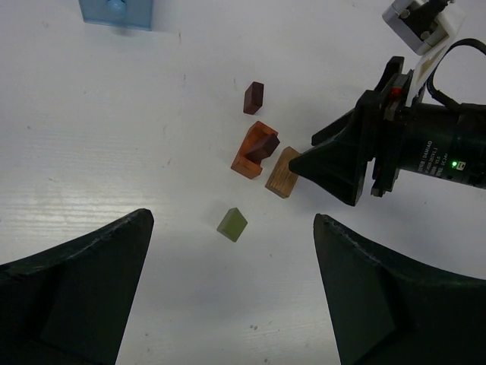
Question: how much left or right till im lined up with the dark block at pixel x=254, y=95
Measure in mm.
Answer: Right by 17 millimetres.

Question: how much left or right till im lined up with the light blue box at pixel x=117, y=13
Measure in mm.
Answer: Left by 129 millimetres.

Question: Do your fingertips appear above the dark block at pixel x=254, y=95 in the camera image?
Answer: No.

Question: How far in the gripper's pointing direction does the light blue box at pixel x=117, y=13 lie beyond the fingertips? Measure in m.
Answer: Approx. 0.254 metres.

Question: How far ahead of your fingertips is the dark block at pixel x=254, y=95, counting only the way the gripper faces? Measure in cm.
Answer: Approx. 22.6 centimetres.

